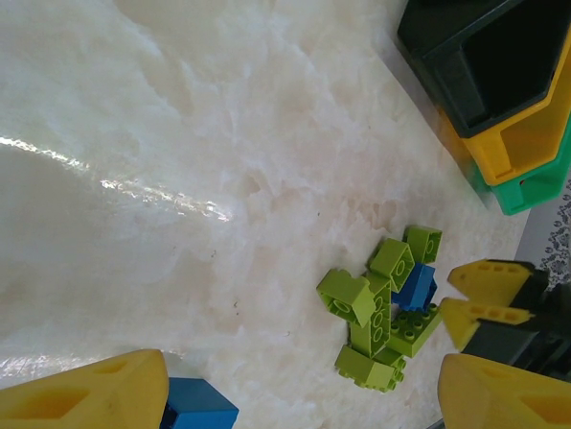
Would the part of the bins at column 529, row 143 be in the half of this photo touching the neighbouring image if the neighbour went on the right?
yes
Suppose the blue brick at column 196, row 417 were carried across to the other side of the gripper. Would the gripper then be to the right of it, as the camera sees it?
no
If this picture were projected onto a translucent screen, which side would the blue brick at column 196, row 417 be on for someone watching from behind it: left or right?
right
